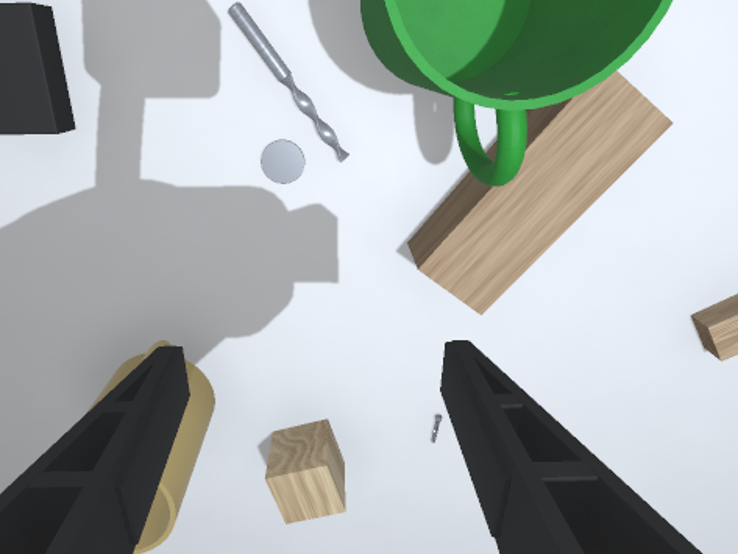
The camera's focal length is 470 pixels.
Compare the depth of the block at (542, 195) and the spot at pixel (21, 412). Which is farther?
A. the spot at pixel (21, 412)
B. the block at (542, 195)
A.

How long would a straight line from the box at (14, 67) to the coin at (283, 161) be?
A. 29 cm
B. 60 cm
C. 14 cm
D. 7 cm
C.

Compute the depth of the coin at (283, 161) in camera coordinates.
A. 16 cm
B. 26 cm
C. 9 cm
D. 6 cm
B.

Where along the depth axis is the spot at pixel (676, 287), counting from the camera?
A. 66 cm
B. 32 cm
B.

